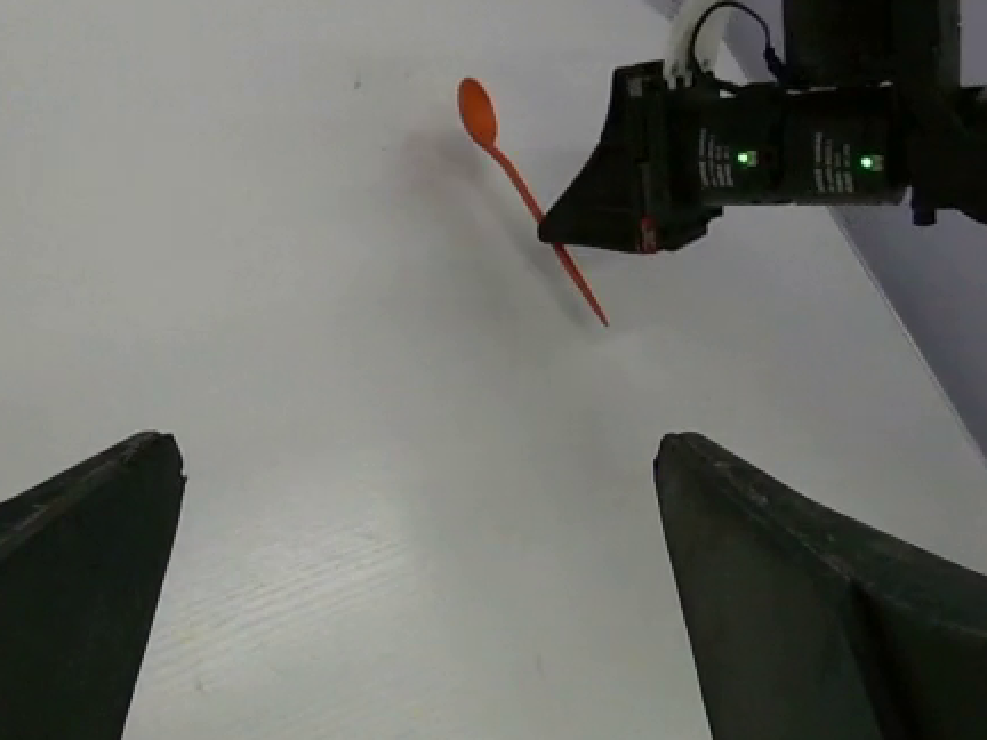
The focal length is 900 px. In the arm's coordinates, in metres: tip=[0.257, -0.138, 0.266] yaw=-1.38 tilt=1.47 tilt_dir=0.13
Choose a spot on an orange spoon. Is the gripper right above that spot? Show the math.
Orange spoon: at (478, 115)
Going straight down, the gripper lands at: (115, 709)
Error right in the image ~ 0.148 m
Error up in the image ~ 0.361 m
Image right, in the arm's axes = (cos(yaw), sin(yaw)) = (cos(-1.38), sin(-1.38)) = (0.190, -0.982)
Image up, in the arm's axes = (-sin(yaw), cos(yaw)) = (0.982, 0.190)
Move = error right * image right + error up * image up = 0.148 * (0.190, -0.982) + 0.361 * (0.982, 0.190) = (0.383, -0.077) m
New position = tip + move = (0.257, -0.138) + (0.383, -0.077) = (0.640, -0.215) m
Distance to move = sqrt(0.383**2 + (-0.077)**2) = 0.391 m
Lined up (within 0.02 m)? 0.391 >= 0.02, so no
